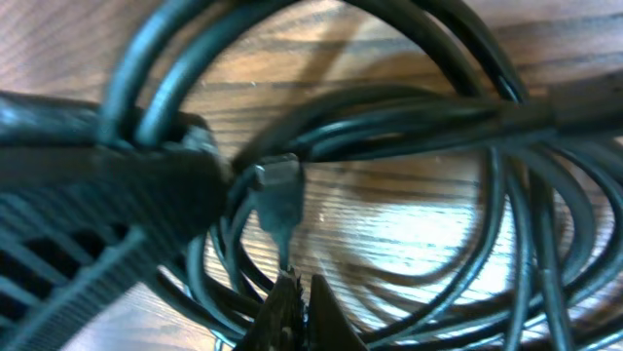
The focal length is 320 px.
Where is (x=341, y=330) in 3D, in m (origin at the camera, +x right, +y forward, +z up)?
(0.006, 0.061, -0.030)

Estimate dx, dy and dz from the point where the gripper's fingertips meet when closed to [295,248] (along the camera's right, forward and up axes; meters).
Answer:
(-0.006, 0.041, 0.003)

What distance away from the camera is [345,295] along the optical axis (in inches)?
5.23

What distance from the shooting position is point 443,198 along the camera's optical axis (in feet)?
0.326

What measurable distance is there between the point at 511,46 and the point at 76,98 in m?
0.198

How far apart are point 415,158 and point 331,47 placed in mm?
43

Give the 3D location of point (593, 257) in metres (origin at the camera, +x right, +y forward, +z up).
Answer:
(0.078, 0.086, -0.023)

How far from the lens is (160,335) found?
9.08 inches

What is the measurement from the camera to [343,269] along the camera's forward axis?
12.8 centimetres

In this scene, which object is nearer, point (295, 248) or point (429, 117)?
point (429, 117)

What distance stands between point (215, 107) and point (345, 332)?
0.099 meters

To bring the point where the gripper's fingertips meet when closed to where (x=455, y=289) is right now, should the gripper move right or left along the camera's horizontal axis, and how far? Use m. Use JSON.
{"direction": "right", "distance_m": 0.048}

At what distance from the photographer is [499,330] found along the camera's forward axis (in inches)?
4.06

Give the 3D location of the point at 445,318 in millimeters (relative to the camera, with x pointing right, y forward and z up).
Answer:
(49, 113, -52)

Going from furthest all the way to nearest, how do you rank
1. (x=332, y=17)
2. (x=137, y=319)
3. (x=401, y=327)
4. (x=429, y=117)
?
(x=137, y=319)
(x=401, y=327)
(x=332, y=17)
(x=429, y=117)

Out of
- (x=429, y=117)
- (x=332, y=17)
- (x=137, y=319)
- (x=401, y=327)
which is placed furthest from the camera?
(x=137, y=319)

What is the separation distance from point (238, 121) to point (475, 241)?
9.4cm

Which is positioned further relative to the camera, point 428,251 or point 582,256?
point 428,251

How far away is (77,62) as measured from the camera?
0.518 feet

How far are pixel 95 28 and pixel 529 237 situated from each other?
18.7 cm

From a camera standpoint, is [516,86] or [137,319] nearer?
[516,86]

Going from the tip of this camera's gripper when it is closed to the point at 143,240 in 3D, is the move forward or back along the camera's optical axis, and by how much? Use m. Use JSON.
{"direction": "back", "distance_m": 0.043}

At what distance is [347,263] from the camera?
0.126 meters

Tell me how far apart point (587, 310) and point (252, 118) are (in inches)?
4.88

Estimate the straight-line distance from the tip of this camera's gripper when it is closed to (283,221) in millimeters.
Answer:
24

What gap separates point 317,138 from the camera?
0.090 metres

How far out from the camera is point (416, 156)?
0.098 meters
